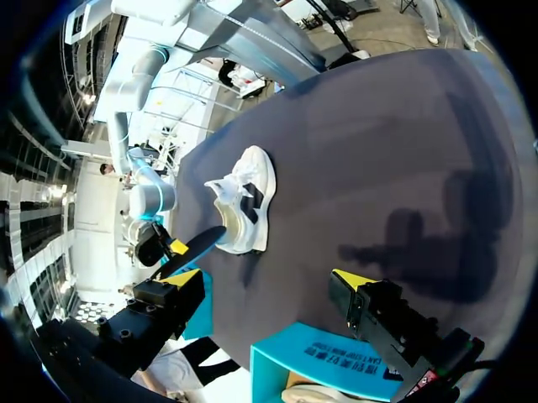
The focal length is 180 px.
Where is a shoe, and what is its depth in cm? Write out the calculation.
Pixel: (245, 192)
Edges: (236, 162), (253, 249)
Apparent span = √((253 - 236)² + (249 - 162)²) = 89 px
Real span ≈ 22.7 cm
Distance from the camera = focal length · real span / apparent span = 180 · 22.7 / 89 = 45.9 cm
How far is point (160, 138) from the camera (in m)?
4.008
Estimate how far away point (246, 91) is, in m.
1.985
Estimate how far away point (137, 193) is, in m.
0.452
